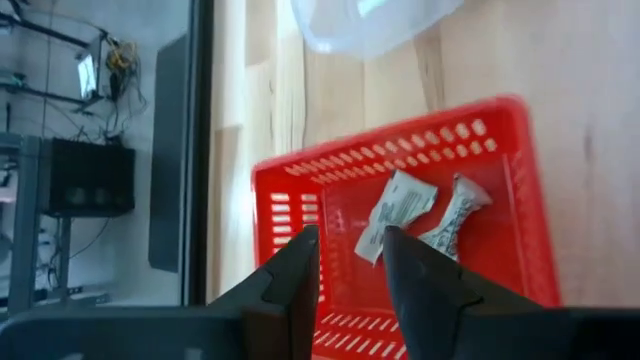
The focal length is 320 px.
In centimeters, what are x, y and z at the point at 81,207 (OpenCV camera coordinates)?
(-144.7, 14.2, 191.9)

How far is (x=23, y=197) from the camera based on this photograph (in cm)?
192.2

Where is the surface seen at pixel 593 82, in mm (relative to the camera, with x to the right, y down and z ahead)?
(126, -47, 150)

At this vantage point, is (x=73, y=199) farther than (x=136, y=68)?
No

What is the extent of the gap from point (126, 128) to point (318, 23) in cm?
249.5

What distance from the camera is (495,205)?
0.168m

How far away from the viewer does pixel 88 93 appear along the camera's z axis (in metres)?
2.511

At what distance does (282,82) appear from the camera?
0.901 ft

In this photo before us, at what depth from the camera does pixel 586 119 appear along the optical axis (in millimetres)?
151

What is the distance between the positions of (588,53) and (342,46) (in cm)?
12.5

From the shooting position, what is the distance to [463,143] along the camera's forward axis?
0.158 metres

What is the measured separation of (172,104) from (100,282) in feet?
4.914

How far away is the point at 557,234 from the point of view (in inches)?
6.06

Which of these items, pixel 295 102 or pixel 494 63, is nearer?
pixel 494 63

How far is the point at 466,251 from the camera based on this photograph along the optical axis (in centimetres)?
17.5

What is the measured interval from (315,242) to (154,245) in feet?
7.005

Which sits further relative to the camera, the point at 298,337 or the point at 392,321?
the point at 392,321
